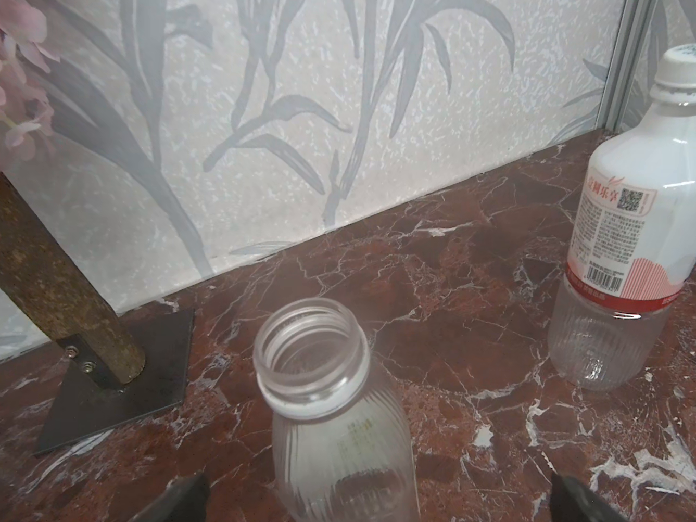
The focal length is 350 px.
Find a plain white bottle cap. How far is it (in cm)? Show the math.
Location: (695, 65)
Edges: (693, 101), (694, 43)
Size in pixels = sqrt((694 - 693)^2 + (101 - 43)^2) = 58 px
True size: about 2.9 cm
Distance = focal length * true size / size in pixels = 350 * 2.9 / 58 = 17.5 cm
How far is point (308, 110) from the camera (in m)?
0.487
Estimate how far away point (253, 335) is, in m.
0.410
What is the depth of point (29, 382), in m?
0.405
